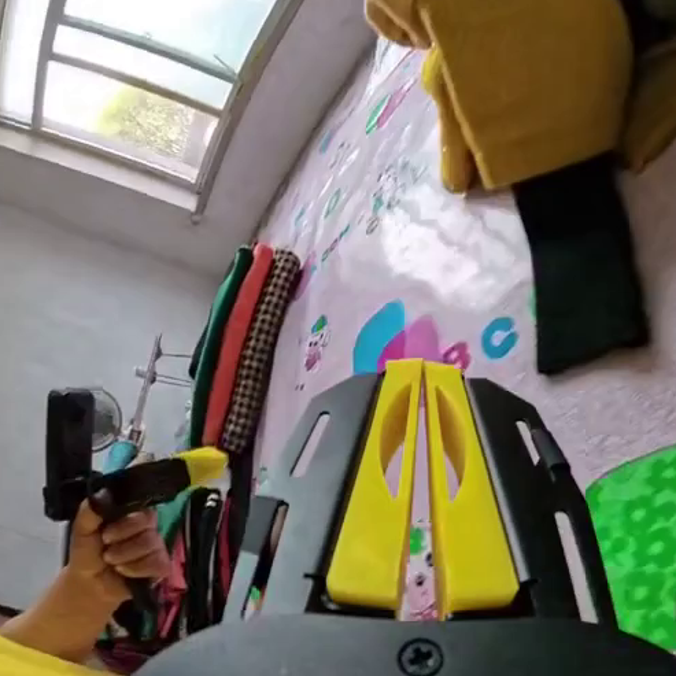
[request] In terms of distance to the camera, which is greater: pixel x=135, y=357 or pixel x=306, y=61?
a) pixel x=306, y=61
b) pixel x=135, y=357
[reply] b)
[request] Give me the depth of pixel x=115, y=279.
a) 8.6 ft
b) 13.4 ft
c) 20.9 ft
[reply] a)
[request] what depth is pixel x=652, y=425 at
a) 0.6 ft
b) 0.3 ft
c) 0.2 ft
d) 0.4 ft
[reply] a)
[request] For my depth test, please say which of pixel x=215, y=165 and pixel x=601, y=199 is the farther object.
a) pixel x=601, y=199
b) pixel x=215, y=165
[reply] b)
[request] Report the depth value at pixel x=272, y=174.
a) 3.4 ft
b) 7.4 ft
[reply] b)
